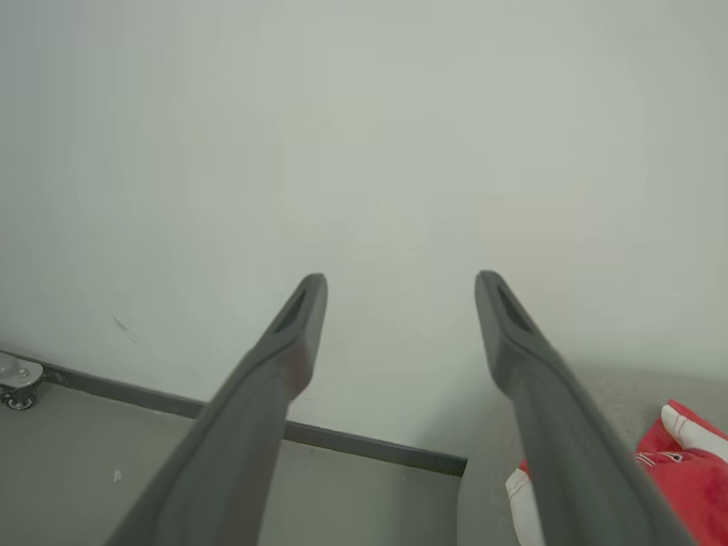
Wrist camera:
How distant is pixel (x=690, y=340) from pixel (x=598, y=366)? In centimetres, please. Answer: Just about 9.8 cm.
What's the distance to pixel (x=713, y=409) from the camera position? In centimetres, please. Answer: About 35.3 cm.
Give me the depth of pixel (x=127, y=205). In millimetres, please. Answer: Somewhere near 390 mm.
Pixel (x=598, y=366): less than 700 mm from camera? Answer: yes
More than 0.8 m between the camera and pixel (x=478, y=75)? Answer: no
